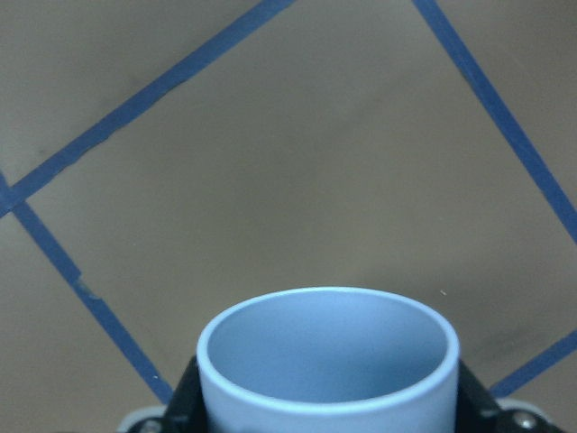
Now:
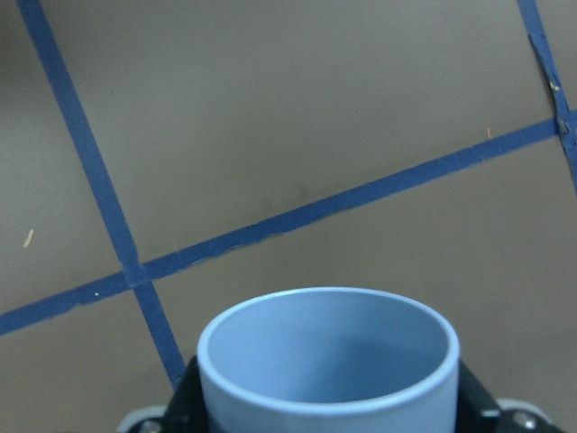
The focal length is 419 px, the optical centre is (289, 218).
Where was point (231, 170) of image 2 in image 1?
[61, 79]
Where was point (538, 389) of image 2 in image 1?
[431, 209]
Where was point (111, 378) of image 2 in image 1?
[18, 296]
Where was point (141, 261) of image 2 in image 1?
[9, 184]
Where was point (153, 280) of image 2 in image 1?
[26, 199]
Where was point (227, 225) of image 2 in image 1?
[74, 130]
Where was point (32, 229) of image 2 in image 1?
out of view
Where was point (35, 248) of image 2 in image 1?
out of view
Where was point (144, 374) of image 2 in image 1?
[45, 286]
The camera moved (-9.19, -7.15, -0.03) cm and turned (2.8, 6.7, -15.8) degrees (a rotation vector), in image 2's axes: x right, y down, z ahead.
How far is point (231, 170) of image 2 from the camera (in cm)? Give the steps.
Same point in image 1: (61, 79)
Lens distortion: small
Without the rotation = (61, 79) rotated by (-2.8, -6.7, 15.8) degrees = (46, 27)
Shift in x = 46 - 231 = -185 px
Pixels from centre = 46 - 289 = -243 px
Depth = (focal length * move right - pixels from centre * move ahead) / shift = (419 * (-9.19) - (-243) * (-0.03)) / (-185) = (-3850.61 - 7.29) / (-185) = -3857.9 / (-185) = 20.9 cm
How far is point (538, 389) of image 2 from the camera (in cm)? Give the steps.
Same point in image 1: (431, 209)
Lens distortion: small
Without the rotation = (431, 209) rotated by (-2.8, -6.7, 15.8) degrees = (373, 260)
Shift in x = 373 - 538 = -165 px
Pixels from centre = 373 - 289 = 84 px
Depth = (focal length * move right - pixels from centre * move ahead) / shift = (419 * (-9.19) - 84 * (-0.03)) / (-165) = (-3850.61 - (-2.52)) / (-165) = -3848.09 / (-165) = 23.3 cm
